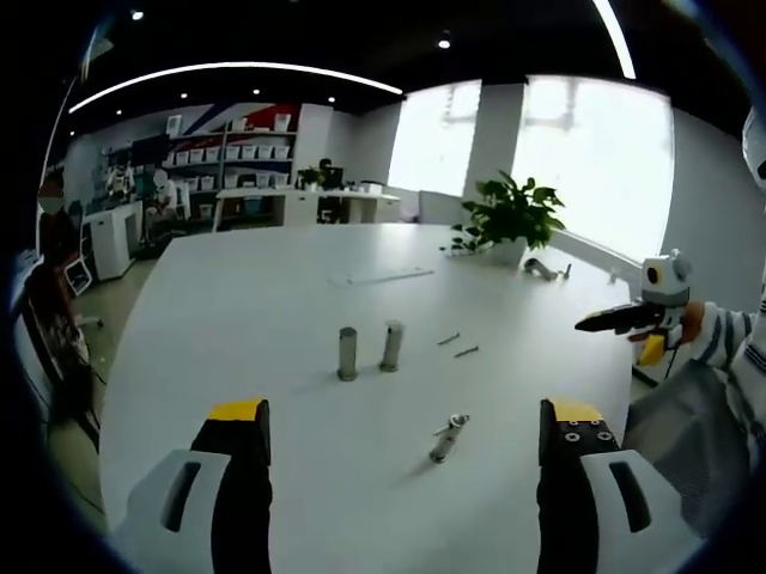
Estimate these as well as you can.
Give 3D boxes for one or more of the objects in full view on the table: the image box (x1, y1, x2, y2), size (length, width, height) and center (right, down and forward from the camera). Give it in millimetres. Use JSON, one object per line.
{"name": "metal cylinder", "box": [430, 414, 469, 463], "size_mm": [19, 12, 64], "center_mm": [53, 138, 188]}

